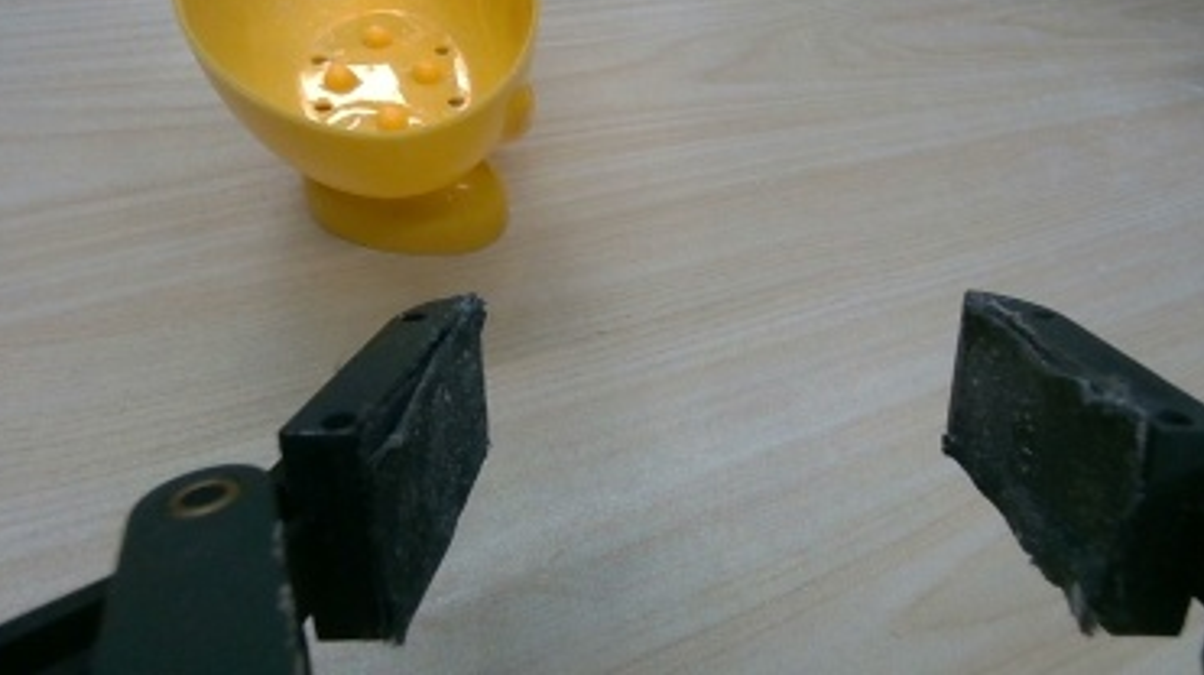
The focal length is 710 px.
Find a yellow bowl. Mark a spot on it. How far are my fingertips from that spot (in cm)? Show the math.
Where the fingertips would meet: at (725, 332), depth ≈ 11.4 cm
Yellow bowl: at (358, 1), depth ≈ 19.3 cm
Ahead = object depth - fingertip depth = 19.3 - 11.4 = 7.9 cm
Right of the fingertips ≈ -9.4 cm
Down from the fingertips ≈ -8.6 cm
Total distance = √(ahead² + right² + down²) = √(7.9² + (-9.4)² + (-8.6)²) = 15.0 cm
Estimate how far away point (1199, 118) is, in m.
0.294
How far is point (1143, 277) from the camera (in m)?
0.222
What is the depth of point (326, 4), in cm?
18.8
